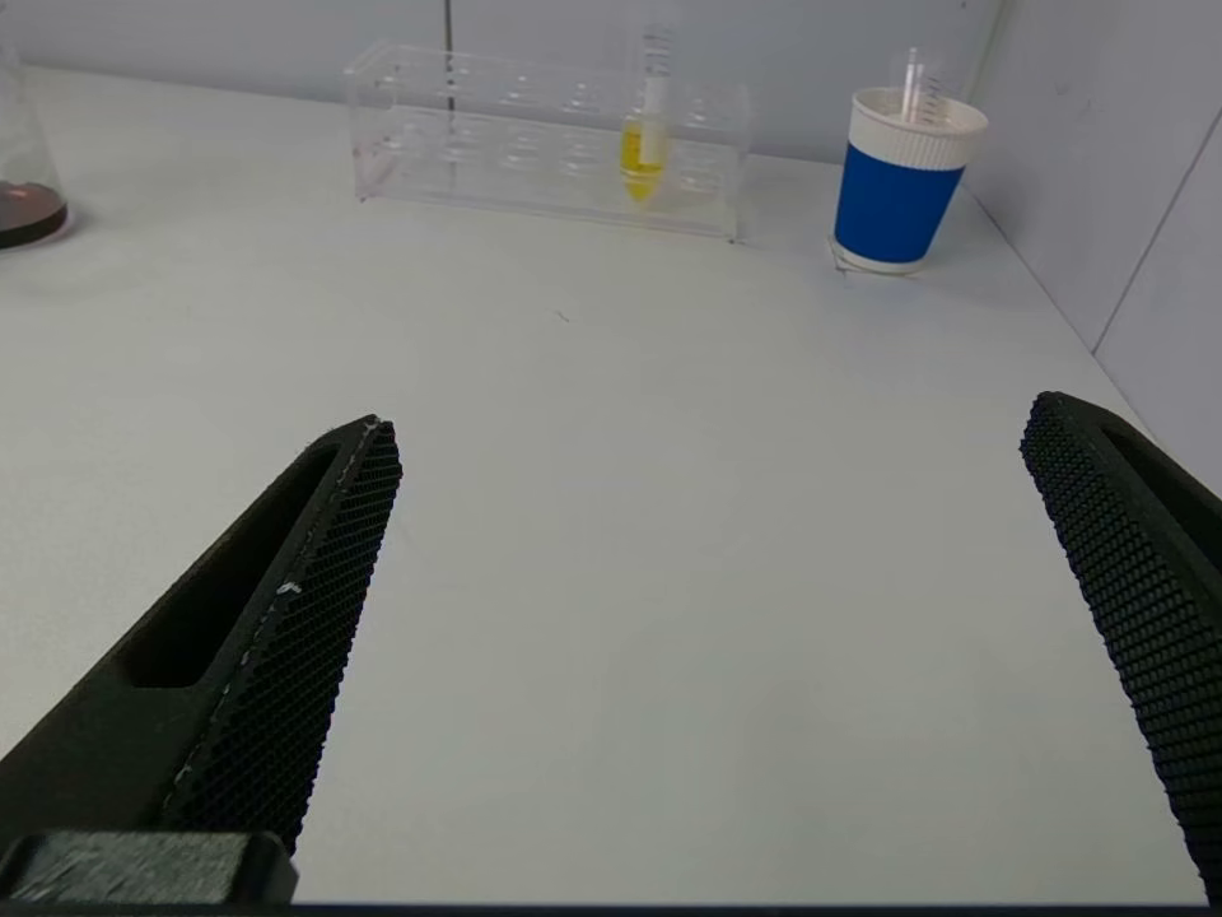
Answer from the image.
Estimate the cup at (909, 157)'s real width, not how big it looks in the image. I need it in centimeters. 6.3 cm
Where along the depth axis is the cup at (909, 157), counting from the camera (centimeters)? 45.6 cm
